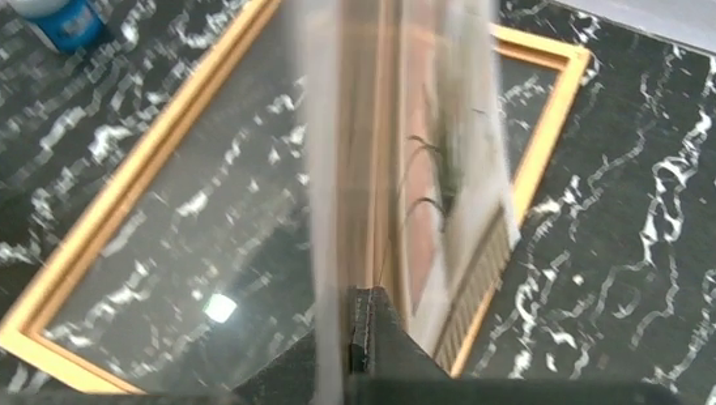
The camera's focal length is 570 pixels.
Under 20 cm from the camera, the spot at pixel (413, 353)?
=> Yes.
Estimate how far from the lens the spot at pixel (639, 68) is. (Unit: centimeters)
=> 50.4
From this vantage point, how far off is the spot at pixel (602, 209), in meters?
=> 0.441
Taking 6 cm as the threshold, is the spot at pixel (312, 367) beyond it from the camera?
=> Yes.
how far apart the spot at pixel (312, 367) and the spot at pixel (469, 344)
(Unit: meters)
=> 0.336
